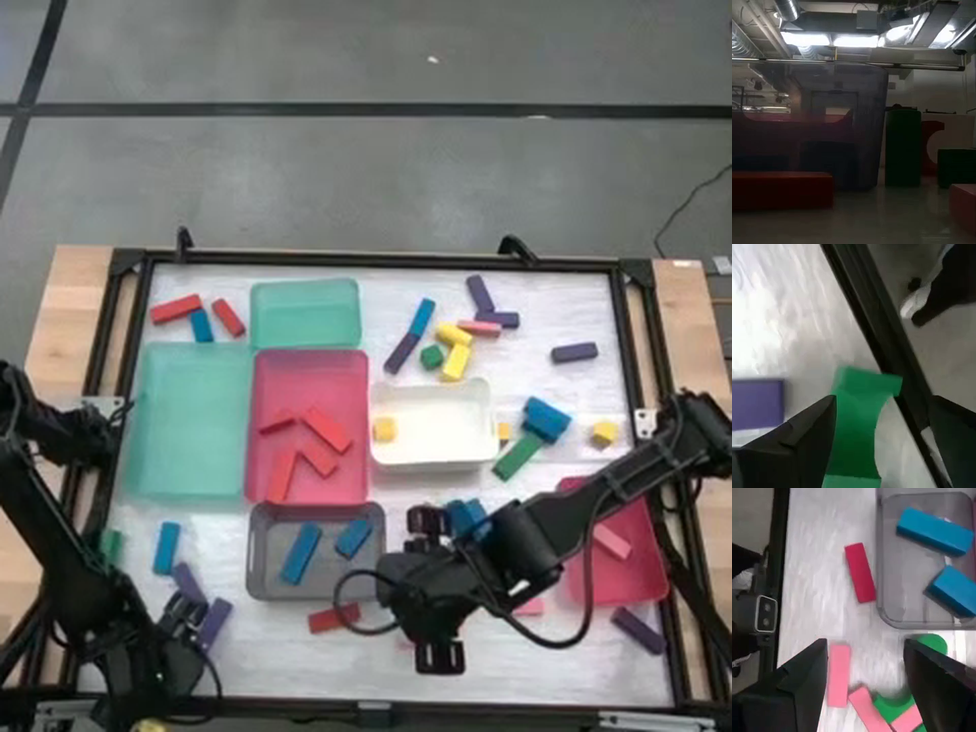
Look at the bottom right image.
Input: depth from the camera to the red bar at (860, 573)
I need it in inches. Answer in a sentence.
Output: In this image, the depth of the red bar at (860, 573) is roughly 11.1 inches.
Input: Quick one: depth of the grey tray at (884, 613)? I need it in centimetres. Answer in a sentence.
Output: The grey tray at (884, 613) lies at roughly 28.0 centimetres from the camera.
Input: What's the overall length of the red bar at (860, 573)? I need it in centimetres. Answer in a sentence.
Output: Taking its longest dimension, the red bar at (860, 573) measures about 7.8 centimetres.
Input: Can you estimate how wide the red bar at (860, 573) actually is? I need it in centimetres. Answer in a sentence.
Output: To fit around the red bar at (860, 573), the fingers should spread 2.6 centimetres.
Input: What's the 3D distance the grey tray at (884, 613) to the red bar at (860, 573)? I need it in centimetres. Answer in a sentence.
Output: Between the grey tray at (884, 613) and the red bar at (860, 573), the distance is 5.9 centimetres.
